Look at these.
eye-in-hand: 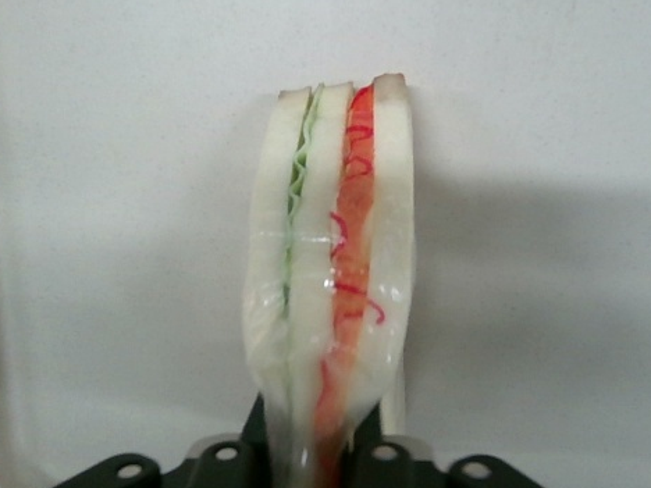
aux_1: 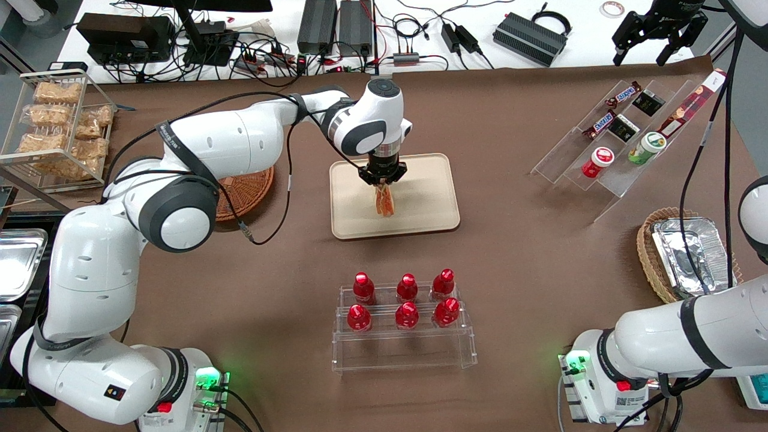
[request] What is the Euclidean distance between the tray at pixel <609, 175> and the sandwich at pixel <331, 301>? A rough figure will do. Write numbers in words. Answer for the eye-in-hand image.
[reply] one hundred thirty-one millimetres
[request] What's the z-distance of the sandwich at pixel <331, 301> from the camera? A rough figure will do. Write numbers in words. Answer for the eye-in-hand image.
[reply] one hundred thirty millimetres
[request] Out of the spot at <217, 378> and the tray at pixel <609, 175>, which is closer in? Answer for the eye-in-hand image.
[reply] the tray at pixel <609, 175>
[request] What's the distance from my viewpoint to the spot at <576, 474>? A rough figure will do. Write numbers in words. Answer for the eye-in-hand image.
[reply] two hundred thirty-three millimetres
